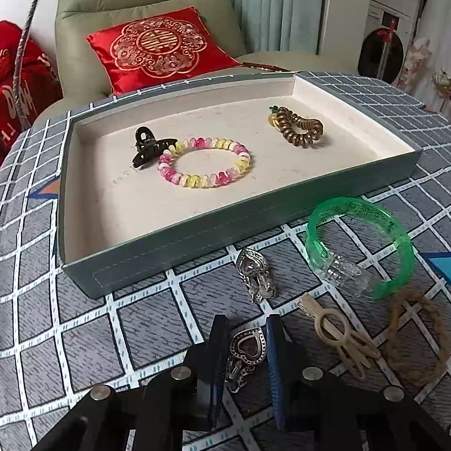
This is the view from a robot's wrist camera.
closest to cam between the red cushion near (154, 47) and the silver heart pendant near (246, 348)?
The silver heart pendant.
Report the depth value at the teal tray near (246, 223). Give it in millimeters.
151 mm.
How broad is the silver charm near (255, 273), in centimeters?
1.6 cm.
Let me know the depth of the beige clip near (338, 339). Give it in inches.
5.0 in.
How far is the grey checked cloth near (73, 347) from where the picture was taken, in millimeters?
116 mm.
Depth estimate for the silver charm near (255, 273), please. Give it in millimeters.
145 mm.
